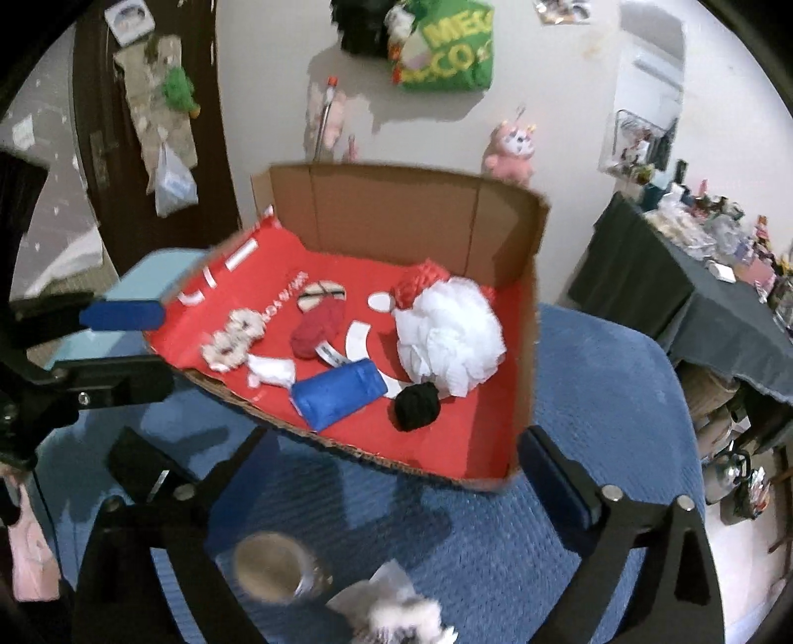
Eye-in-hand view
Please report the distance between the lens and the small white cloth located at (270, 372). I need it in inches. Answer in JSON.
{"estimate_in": 9.7}

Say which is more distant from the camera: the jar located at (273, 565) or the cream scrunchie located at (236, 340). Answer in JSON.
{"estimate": "cream scrunchie"}

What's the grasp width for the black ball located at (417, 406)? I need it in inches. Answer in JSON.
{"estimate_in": 1.4}

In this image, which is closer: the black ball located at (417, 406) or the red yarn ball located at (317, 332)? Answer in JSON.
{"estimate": "black ball"}

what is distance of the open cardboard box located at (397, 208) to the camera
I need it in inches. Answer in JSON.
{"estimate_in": 13.2}

